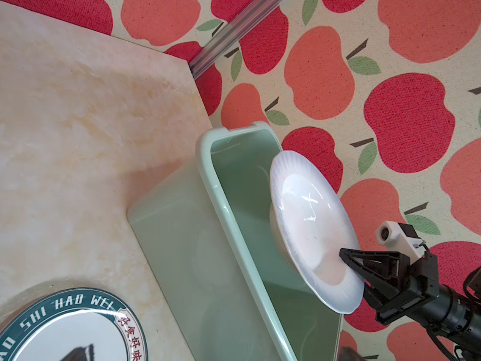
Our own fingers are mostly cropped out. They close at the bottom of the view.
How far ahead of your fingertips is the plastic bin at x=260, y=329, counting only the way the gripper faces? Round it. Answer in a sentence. In the gripper's forward direction, the gap from the tips to the plastic bin at x=260, y=329 measures 16 cm.
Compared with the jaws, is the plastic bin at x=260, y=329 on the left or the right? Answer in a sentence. To line up with the plastic bin at x=260, y=329, the gripper must shift right.
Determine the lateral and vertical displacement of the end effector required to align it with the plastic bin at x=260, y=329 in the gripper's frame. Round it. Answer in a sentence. The sideways and vertical offset from the gripper's axis to the plastic bin at x=260, y=329 is 6 cm right and 17 cm down.
